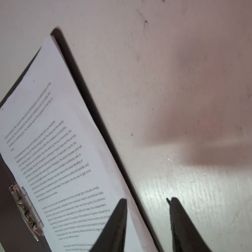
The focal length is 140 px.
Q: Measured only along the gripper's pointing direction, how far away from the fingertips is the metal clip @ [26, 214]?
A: The metal clip @ [26, 214] lies ahead of the gripper tips, along the gripper axis, by 10.1 centimetres.
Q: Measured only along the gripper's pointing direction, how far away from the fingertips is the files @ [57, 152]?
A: The files @ [57, 152] lies ahead of the gripper tips, along the gripper axis, by 8.4 centimetres.
